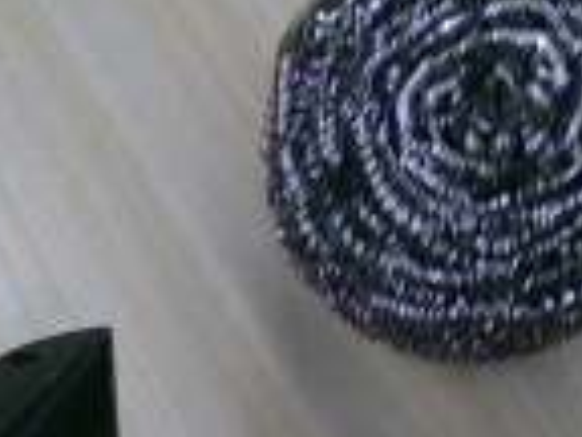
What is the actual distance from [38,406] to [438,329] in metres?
0.051

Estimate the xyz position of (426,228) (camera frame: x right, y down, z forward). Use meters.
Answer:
(0.016, 0.001, 0.106)

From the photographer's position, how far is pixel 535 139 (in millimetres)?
105

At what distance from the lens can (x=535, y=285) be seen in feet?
0.342

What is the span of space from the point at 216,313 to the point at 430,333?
0.047 metres

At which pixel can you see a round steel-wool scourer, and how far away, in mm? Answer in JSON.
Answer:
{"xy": [487, 131], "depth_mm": 106}

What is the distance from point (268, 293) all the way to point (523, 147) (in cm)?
5.5

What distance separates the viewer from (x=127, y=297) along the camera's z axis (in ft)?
0.485

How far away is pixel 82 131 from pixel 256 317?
0.045 metres

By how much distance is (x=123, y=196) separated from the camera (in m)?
0.153

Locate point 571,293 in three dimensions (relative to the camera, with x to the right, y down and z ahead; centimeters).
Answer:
(3.4, 0.9, 10.4)

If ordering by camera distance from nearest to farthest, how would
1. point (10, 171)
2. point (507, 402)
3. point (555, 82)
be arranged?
1. point (555, 82)
2. point (507, 402)
3. point (10, 171)

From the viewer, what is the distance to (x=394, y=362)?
5.48 inches

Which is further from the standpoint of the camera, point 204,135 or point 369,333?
point 204,135

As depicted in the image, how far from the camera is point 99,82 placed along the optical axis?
0.519 ft

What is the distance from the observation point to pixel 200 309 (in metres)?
0.146

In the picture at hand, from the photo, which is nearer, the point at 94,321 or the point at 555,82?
the point at 555,82

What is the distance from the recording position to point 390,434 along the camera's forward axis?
136 millimetres
